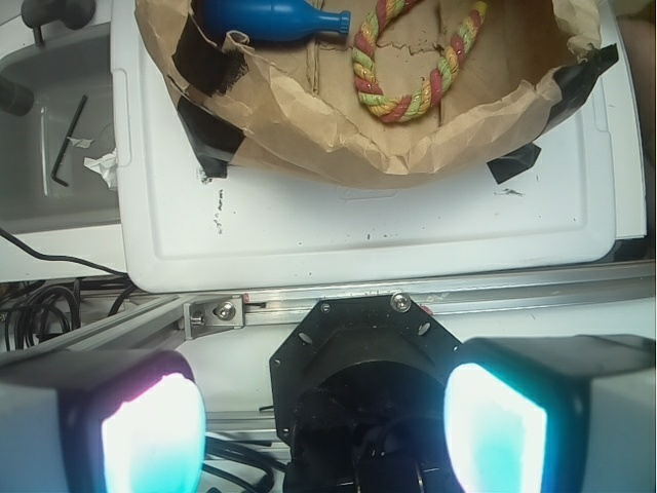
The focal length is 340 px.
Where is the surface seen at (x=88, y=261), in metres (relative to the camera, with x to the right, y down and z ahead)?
(-0.221, 0.010, 0.326)

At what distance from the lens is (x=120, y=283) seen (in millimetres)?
323

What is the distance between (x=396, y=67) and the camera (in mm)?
265

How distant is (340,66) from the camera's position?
10.72 inches

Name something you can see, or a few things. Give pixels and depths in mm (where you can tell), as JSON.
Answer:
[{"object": "bottle", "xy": [269, 17]}, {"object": "rope", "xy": [421, 104]}, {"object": "metal rail", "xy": [482, 296], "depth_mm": 281}, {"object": "Allen key", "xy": [64, 144]}]

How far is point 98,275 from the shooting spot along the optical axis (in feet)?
1.066

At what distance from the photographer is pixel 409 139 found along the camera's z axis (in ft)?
0.885

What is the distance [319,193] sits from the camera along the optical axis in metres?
0.287

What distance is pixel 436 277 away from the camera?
0.924ft

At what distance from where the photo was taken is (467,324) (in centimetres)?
28.3
